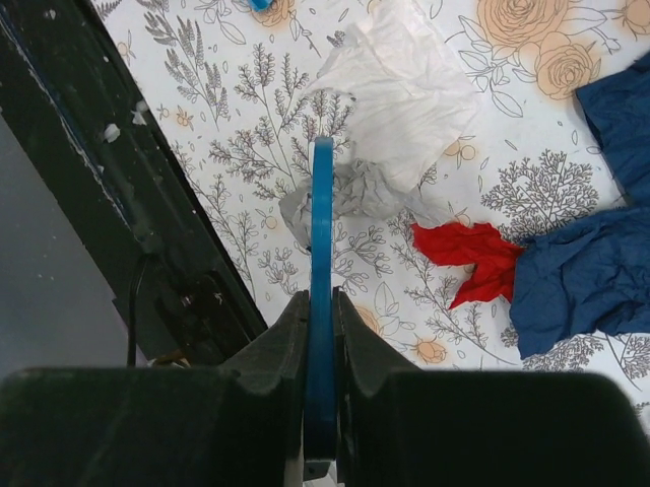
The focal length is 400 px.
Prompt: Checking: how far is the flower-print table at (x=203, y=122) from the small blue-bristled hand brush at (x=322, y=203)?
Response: Approx. 7 in

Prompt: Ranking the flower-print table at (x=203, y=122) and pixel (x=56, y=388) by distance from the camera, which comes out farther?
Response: The flower-print table at (x=203, y=122)

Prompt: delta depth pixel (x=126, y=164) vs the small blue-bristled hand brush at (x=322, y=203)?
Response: Approx. 7 in

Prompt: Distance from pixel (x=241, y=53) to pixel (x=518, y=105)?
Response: Approx. 7 in

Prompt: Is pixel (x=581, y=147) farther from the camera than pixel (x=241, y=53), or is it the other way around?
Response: Pixel (x=241, y=53)

